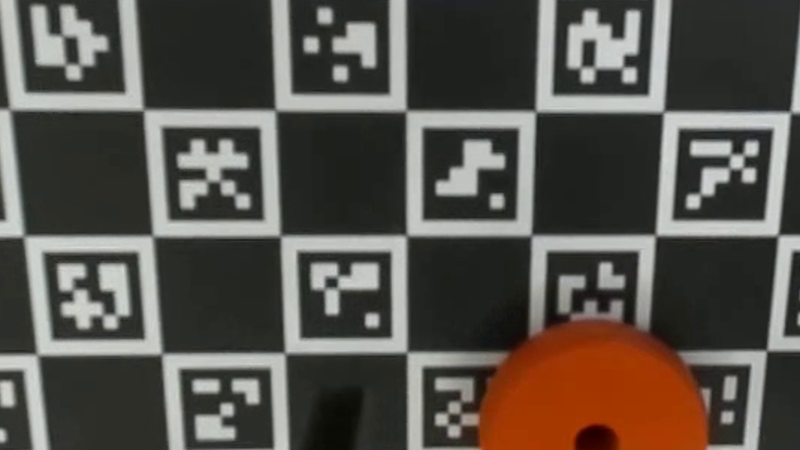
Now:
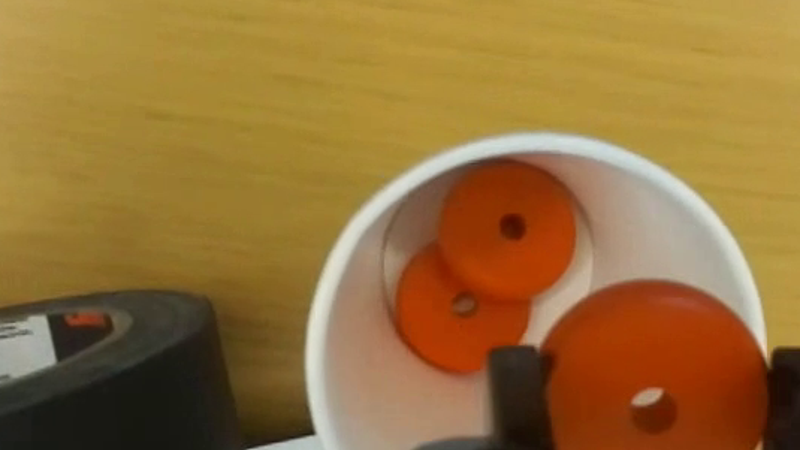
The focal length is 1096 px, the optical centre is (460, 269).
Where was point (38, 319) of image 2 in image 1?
out of view
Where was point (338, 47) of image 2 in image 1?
out of view
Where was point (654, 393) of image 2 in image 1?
moved
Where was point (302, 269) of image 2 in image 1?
out of view
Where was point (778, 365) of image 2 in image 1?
on the gripper
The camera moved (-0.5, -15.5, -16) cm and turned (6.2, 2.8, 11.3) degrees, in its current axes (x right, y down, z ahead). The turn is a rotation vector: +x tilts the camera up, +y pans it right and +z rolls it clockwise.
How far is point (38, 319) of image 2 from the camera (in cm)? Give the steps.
Match in image 1: out of view, so can't triangulate
Depth ≈ 28.9 cm
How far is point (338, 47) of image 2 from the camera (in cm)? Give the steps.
Match in image 1: out of view, so can't triangulate
Depth ≈ 30.2 cm
